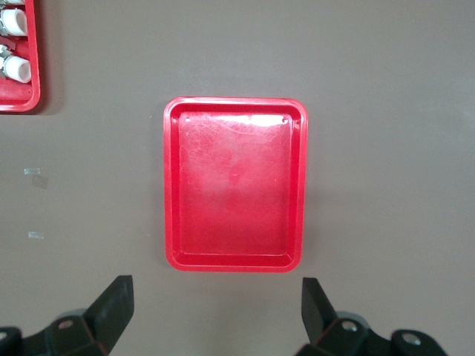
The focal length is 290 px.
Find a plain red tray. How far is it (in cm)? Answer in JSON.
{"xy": [234, 152], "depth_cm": 55.7}
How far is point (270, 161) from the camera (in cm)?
55.9
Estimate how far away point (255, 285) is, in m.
0.596
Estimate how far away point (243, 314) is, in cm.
60.5
